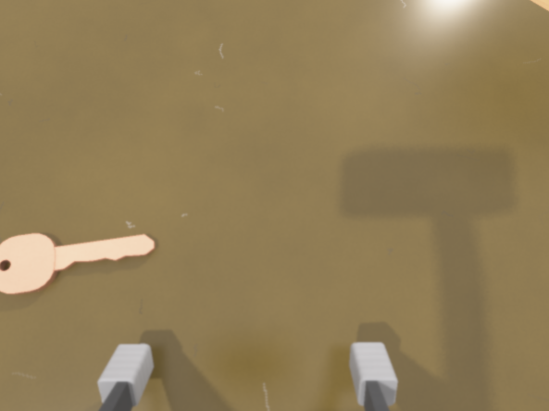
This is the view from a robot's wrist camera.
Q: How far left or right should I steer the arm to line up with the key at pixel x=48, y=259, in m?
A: Left 0.071m.
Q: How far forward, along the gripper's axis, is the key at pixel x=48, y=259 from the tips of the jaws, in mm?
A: 22mm.
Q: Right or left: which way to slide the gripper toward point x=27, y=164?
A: Left.
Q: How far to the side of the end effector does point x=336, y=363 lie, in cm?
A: Right 2.8cm.
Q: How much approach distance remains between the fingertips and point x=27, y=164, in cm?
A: 4.9cm.
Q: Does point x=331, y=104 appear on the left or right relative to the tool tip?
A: Right.
